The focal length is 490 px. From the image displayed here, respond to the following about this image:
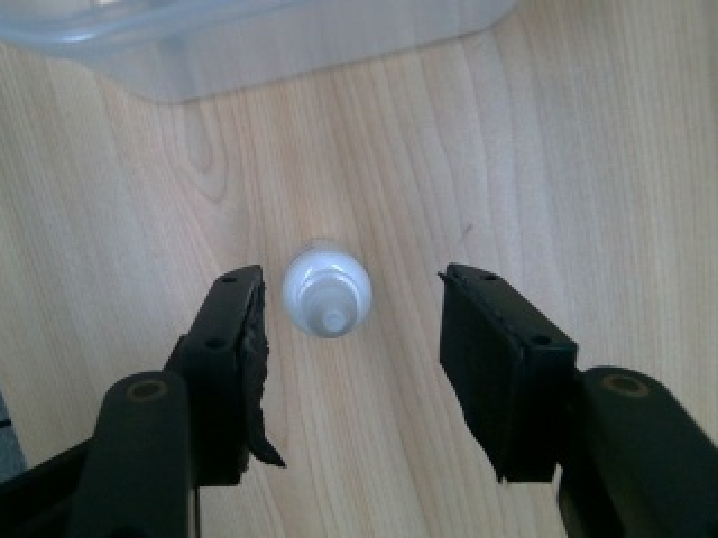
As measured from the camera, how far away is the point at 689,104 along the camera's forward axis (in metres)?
0.220

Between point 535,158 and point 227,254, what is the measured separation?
0.454 ft

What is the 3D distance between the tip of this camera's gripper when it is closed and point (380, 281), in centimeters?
10.5

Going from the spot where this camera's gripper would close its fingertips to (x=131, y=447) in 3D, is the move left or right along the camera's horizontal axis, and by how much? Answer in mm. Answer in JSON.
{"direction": "left", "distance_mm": 25}

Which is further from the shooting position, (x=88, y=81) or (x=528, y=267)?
(x=528, y=267)

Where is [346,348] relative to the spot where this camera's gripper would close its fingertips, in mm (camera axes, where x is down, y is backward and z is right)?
(29, -108, -4)

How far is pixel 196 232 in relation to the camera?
0.204 m

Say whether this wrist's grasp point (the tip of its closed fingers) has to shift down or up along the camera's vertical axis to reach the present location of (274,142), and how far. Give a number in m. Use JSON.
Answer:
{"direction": "up", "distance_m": 0.060}

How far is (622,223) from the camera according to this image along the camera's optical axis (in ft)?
0.740

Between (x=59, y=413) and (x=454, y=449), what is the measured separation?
183 mm

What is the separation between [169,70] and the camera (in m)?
0.192

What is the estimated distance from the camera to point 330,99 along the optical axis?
20.2 cm

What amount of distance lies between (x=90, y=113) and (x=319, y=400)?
6.24 inches

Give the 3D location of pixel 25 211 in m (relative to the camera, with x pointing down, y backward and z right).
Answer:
(-0.024, -0.194, -0.141)

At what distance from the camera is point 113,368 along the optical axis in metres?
0.209

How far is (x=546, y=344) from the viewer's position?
0.250 feet

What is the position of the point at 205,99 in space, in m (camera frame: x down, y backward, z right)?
(-0.070, -0.196, -0.064)

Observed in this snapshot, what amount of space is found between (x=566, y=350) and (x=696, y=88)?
20.5 centimetres

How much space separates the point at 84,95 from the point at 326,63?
10.1 centimetres

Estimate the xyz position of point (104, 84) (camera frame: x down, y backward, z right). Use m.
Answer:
(-0.076, -0.190, -0.104)

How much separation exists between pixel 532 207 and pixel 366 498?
6.10 inches

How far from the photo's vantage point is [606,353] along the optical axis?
235 mm

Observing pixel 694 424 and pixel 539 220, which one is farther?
pixel 539 220

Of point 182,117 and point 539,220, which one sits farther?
point 539,220

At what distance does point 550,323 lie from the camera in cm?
8.0
